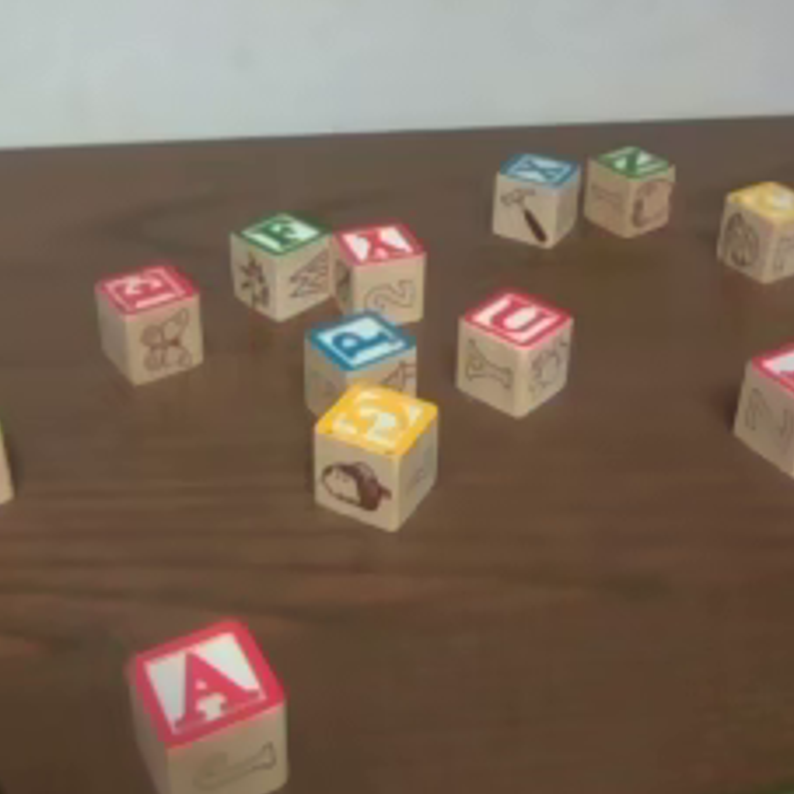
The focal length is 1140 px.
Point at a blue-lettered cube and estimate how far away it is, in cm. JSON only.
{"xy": [355, 348], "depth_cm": 38.6}
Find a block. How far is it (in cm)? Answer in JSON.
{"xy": [208, 708], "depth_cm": 26.1}
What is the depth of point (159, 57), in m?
0.605
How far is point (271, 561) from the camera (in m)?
0.346
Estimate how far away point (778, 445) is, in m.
0.379
